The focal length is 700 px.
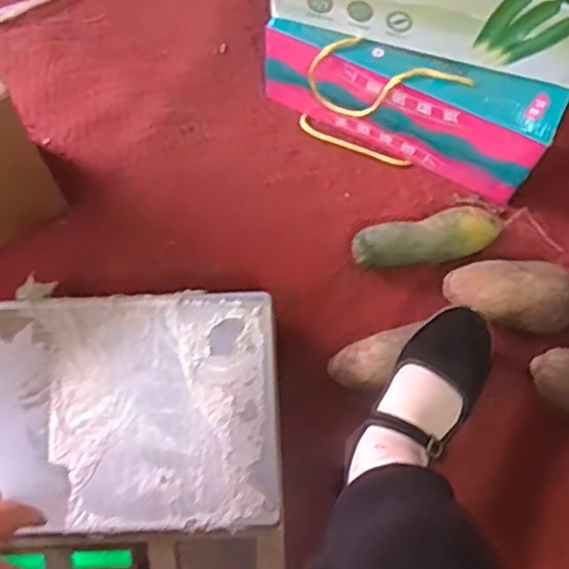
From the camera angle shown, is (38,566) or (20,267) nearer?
(38,566)

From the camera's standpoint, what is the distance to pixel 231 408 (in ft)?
2.233

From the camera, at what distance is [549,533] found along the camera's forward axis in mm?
739

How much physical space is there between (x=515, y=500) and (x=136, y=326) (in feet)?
1.453

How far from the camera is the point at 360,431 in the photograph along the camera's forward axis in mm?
679

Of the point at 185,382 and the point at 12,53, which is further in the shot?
the point at 12,53

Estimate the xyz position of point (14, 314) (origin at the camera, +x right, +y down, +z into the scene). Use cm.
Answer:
(-27.7, 3.1, 70.9)

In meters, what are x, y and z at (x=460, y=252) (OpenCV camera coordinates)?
(0.204, -0.037, 0.820)

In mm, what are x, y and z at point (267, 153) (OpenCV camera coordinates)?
(-22, -166, 894)

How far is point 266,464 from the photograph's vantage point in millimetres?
667

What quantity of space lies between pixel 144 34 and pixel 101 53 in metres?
0.065

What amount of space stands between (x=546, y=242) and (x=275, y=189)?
332 millimetres

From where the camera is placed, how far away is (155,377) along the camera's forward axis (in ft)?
2.271

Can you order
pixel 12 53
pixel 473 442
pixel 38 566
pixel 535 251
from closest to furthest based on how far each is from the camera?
pixel 38 566 → pixel 473 442 → pixel 535 251 → pixel 12 53

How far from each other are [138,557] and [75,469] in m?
0.109

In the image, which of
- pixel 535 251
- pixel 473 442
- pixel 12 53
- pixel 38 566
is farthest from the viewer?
pixel 12 53

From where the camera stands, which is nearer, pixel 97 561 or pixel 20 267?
pixel 97 561

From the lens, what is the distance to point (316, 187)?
0.877 meters

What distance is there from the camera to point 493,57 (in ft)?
2.487

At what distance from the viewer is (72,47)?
3.132 ft

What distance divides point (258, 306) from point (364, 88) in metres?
0.285

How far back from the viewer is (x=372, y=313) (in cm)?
82.8

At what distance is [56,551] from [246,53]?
656 mm
